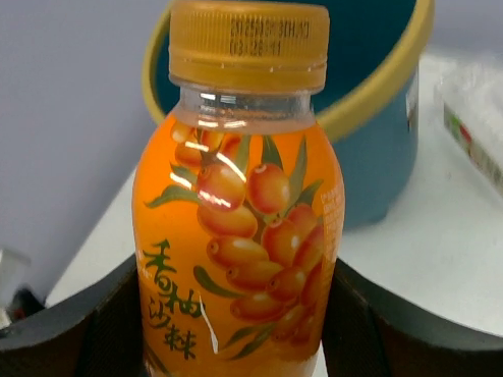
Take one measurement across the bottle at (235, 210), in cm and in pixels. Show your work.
Physical size ≈ 5.5 cm
Opposite edges: (132, 205), (344, 216)
Size in pixels = √((344 - 132)² + (216 - 205)²) = 212 px
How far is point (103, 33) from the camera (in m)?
0.633
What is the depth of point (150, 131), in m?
0.780
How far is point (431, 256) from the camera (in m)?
0.457
